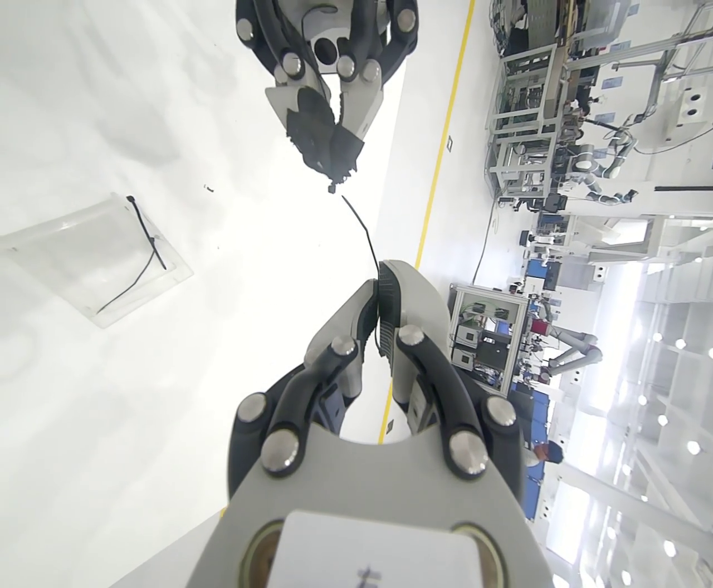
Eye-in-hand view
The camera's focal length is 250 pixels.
Question: Estimate the distance from the camera to the spot at [511, 341]. I need it in cm.
Answer: 295 cm

Question: what depth is the spot at [414, 306] at
I need it in cm.
Answer: 10 cm

Question: Please report the distance between the lens and the spot at [574, 113]. I need it in cm.
Answer: 341 cm

Question: Which is at less depth: the spot at [325, 163] or the spot at [438, 163]?
Answer: The spot at [325, 163]

Question: Depth reading at the spot at [445, 285] (cm)?
Answer: 310 cm

Question: Estimate the distance from the camera to the spot at [631, 248]. I need it in cm.
Answer: 486 cm

